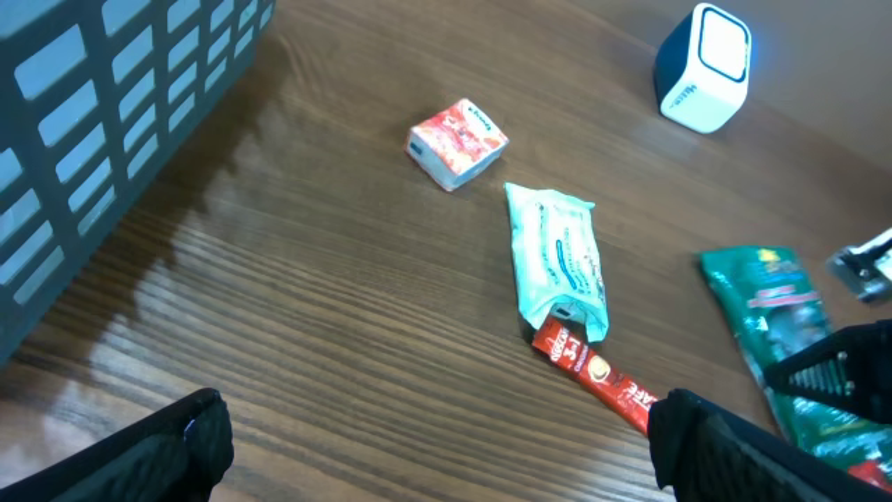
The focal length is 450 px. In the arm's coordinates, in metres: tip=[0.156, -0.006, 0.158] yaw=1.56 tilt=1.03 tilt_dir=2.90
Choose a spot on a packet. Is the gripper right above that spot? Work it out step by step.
Packet: pixel (552, 234)
Spot straight below the gripper: (323, 472)
Gap right in the picture ≈ 0.140 m
Gap up in the picture ≈ 0.163 m
Picture right, in the arm's axes = (cos(yaw), sin(yaw)) = (cos(1.56), sin(1.56)) = (0.011, 1.000)
Picture up, in the arm's axes = (-sin(yaw), cos(yaw)) = (-1.000, 0.011)
Move = gap right · picture right + gap up · picture up = 0.140 · (0.011, 1.000) + 0.163 · (-1.000, 0.011) = (-0.161, 0.142) m
Goal = tip + move = (0.156, -0.006) + (-0.161, 0.142) = (-0.005, 0.136) m
Length of the move = √((-0.161)² + 0.142²) = 0.215 m
Lined up (within 0.02 m)? 0.215 ≥ 0.02, so no
